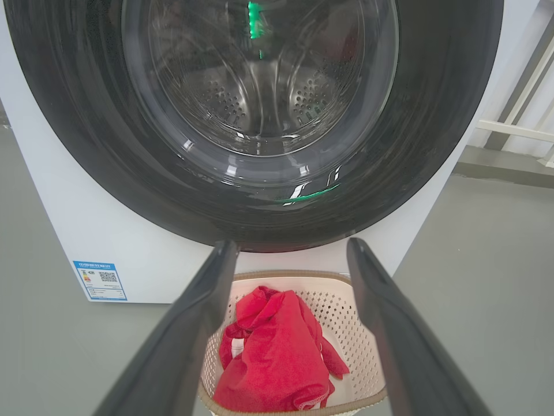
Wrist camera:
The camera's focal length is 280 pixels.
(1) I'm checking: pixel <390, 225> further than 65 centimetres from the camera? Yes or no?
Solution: no
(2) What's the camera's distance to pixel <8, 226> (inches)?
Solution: Pixel <8, 226> sits about 26 inches away.
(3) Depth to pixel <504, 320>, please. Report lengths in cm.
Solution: Pixel <504, 320> sits about 70 centimetres away.
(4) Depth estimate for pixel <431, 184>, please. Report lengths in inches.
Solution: Looks like 16 inches.
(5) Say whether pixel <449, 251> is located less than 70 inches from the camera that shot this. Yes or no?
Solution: yes
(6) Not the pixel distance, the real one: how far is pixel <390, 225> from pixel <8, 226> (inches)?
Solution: ~33 inches
